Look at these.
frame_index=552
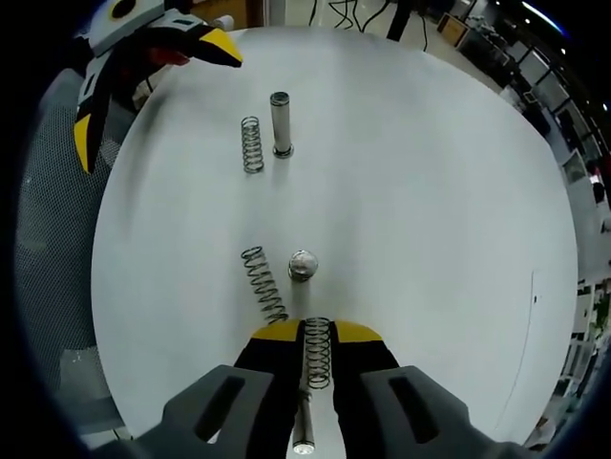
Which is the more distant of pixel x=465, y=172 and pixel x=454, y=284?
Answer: I'd go with pixel x=465, y=172.
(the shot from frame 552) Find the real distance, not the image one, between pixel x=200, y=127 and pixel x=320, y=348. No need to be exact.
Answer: The distance is about 220mm.
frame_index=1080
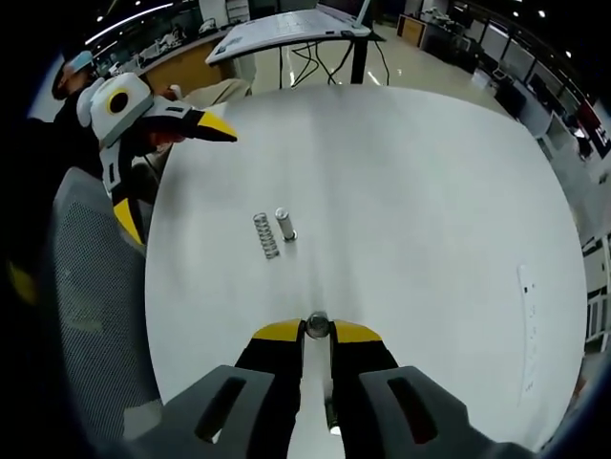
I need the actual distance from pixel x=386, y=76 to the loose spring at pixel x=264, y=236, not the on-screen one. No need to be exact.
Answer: Approximately 2465mm.
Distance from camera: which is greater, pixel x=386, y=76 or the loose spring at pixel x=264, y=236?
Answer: Pixel x=386, y=76 is the more distant one.
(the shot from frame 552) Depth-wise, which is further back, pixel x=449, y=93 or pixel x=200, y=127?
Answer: Pixel x=449, y=93 is the more distant one.
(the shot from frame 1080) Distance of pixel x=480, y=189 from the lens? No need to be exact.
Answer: Roughly 255mm from the viewpoint.
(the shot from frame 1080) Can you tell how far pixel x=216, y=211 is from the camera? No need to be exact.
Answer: About 244mm.
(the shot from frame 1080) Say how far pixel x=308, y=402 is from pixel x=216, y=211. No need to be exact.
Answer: ~258mm
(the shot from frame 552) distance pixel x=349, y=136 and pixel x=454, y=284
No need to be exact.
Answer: That's roughly 164mm.
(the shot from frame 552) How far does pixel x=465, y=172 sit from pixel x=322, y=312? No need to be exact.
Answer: My estimate is 210mm.
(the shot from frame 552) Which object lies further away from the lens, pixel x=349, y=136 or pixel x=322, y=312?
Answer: Pixel x=349, y=136 is more distant.
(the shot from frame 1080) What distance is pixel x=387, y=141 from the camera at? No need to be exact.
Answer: Somewhere near 286mm.
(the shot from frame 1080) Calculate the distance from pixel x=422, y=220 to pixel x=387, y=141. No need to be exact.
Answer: 141mm or so.
